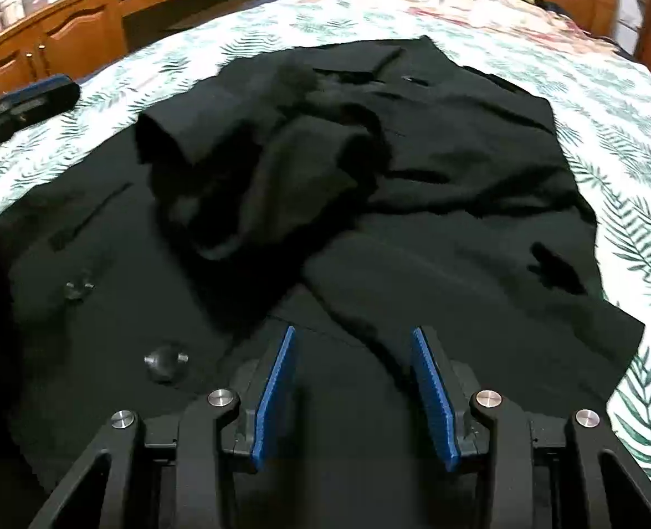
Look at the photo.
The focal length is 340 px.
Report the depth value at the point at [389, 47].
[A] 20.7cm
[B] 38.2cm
[B] 38.2cm
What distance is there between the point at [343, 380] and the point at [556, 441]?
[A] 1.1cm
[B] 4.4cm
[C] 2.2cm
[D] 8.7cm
[D] 8.7cm
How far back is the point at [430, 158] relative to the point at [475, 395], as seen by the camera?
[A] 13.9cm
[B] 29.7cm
[A] 13.9cm
